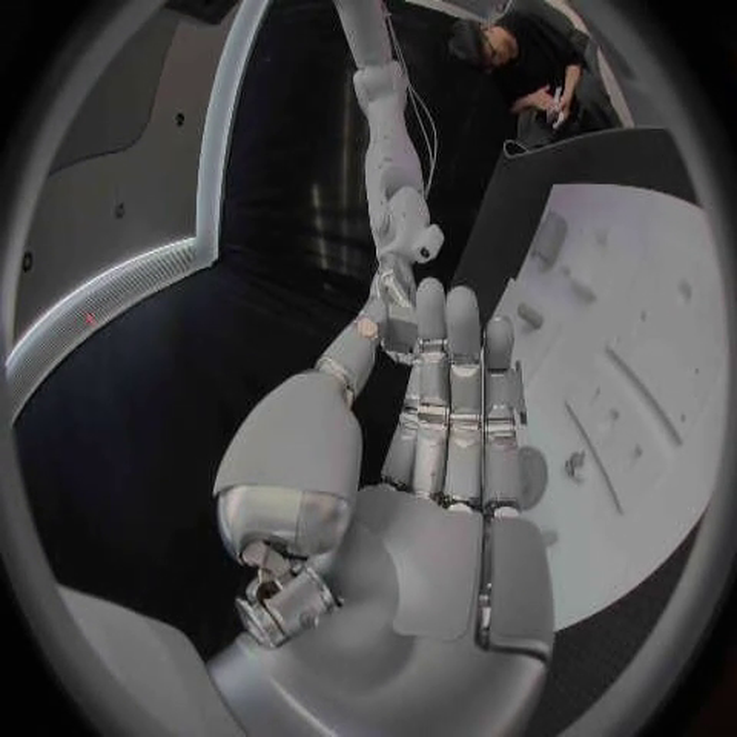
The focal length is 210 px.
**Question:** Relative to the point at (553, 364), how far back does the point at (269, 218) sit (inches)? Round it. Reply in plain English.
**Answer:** Just about 39 in.

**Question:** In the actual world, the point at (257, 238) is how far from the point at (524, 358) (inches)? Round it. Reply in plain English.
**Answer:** Estimated: 64 in.

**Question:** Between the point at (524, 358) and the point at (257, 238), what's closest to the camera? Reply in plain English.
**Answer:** I'd say the point at (524, 358).

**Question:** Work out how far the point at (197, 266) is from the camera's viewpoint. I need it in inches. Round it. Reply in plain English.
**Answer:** Its depth is about 46 in.

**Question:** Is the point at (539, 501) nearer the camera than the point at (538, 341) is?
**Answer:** yes

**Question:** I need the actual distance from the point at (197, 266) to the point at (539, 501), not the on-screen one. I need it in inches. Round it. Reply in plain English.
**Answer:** roughly 76 in

